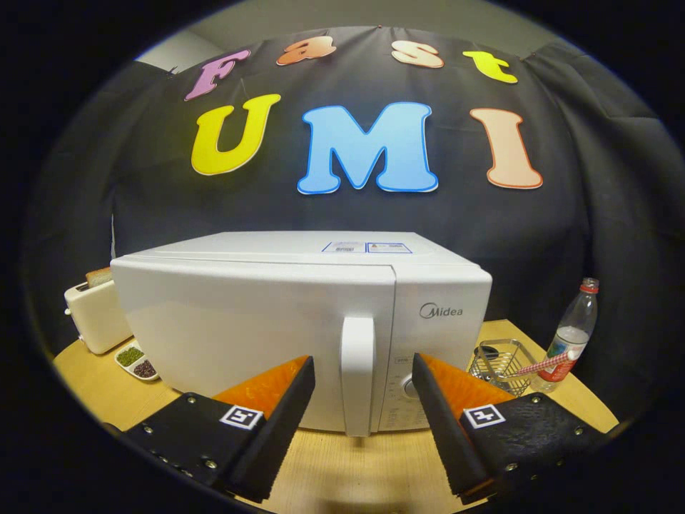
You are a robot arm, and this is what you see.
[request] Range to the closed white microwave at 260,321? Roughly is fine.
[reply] 14 centimetres
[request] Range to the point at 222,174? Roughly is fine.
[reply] 58 centimetres
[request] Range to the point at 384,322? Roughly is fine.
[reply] 13 centimetres
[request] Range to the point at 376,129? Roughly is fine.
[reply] 51 centimetres
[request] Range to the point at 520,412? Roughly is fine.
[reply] 5 centimetres
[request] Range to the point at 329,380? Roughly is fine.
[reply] 15 centimetres
